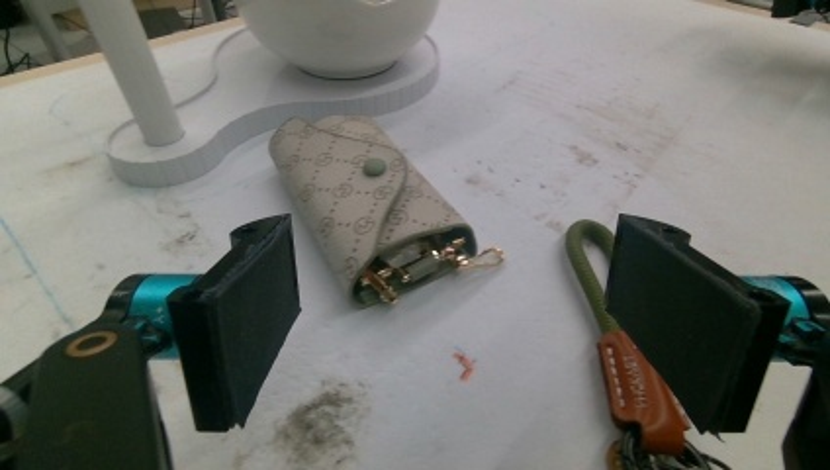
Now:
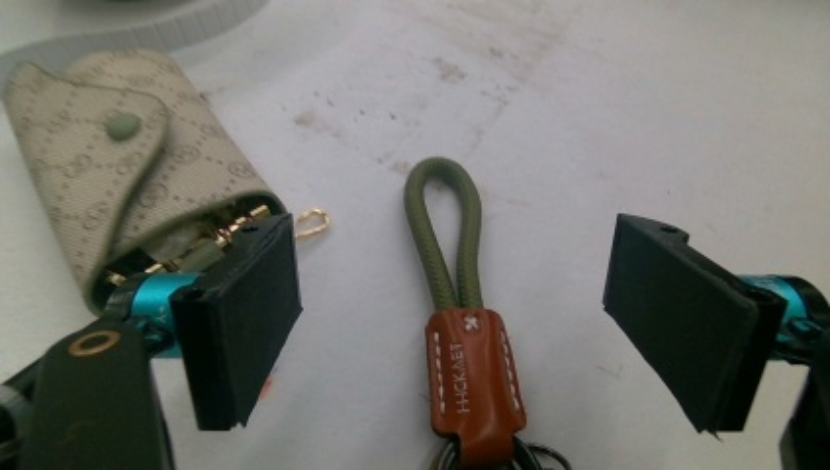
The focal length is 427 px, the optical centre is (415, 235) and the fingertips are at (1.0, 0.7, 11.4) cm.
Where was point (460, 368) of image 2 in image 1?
[634, 374]
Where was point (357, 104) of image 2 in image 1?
[512, 174]
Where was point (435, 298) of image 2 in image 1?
[601, 324]
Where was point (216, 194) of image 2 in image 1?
[440, 222]
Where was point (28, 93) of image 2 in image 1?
[297, 138]
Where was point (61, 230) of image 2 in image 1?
[336, 233]
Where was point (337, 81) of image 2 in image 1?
[494, 154]
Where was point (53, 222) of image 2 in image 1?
[323, 228]
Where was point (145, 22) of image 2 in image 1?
[351, 96]
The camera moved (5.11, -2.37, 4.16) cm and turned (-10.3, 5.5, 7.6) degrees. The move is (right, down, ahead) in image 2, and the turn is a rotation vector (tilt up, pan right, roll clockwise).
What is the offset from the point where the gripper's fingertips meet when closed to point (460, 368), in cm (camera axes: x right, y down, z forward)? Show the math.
Match in image 1: (634, 374)
Lens distortion: small
Corrected for the turn = (634, 374) rotated by (10.3, -5.5, -7.6) degrees = (588, 264)
Parallax in x = 588 - 460 = 128 px
Pixels from centre = 588 - 415 = 173 px
Depth = (focal length * move right - pixels from centre * move ahead) / parallax = (427 * 5.11 - 173 * 4.16) / 128 = (2181.97 - 719.68) / 128 = 1462.29 / 128 = 11.4 cm
Right of the camera = (x - centre x) * depth / focal length = (460 - 415) * 11.4 / 427 = 1.2 cm
Down from the camera = (y - centre y) * depth / focal length = (368 - 235) * 11.4 / 427 = 3.6 cm
From the fingertips = (right, down, depth) - fingertips = (1.2, 3.6, 11.4) - (1.0, 0.7, 11.4) = (0.2, 2.9, 0.0) cm
Would the fingertips close on that exact spot? no
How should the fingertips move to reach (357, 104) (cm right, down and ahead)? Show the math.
Match in image 1: (512, 174)
Lens distortion: small
Corrected for the turn = (512, 174) rotated by (10.3, -5.5, -7.6) degrees = (459, 84)
Parallax in x = 459 - 357 = 102 px
Pixels from centre = 459 - 415 = 44 px
Depth = (focal length * move right - pixels from centre * move ahead) / parallax = (427 * 5.11 - 44 * 4.16) / 102 = (2181.97 - 183.04) / 102 = 1998.93 / 102 = 19.6 cm
Right of the camera = (x - centre x) * depth / focal length = (357 - 415) * 19.6 / 427 = -2.7 cm
Down from the camera = (y - centre y) * depth / focal length = (104 - 235) * 19.6 / 427 = -6.0 cm
From the fingertips = (right, down, depth) - fingertips = (-2.7, -6.0, 19.6) - (1.0, 0.7, 11.4) = (-3.7, -6.7, 8.2) cm
Would the fingertips close on that exact spot? no
